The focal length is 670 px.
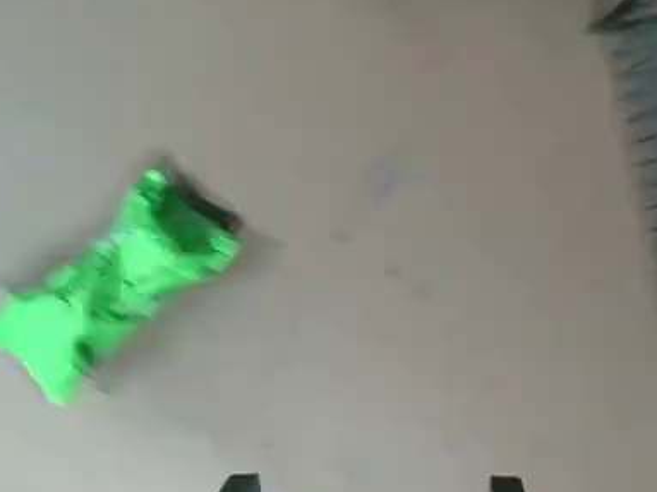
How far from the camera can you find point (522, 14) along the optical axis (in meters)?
0.373

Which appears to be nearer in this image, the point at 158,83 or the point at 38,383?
the point at 38,383

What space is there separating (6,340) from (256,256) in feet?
0.423

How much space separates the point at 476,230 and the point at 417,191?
4.0cm

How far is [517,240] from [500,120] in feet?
0.228

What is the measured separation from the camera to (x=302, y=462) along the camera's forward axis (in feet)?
1.222

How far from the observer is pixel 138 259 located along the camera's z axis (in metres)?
0.337

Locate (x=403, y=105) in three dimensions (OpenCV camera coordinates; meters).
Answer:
(0.043, -0.079, 0.373)

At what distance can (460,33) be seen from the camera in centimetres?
37.3

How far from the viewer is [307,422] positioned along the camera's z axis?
373mm

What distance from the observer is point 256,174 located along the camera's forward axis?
0.374m

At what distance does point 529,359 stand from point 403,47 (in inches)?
7.54

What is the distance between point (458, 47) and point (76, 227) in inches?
9.11

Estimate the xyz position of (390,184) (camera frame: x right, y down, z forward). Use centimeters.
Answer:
(3.5, -3.4, 37.3)

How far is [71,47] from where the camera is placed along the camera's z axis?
37.5cm

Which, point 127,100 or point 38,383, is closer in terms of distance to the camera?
point 38,383

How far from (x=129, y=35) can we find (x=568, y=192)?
0.844 feet

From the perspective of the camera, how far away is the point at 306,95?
37.4 cm

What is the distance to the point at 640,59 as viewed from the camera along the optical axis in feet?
1.214

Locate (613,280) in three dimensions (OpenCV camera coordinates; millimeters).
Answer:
(167, 20, 371)
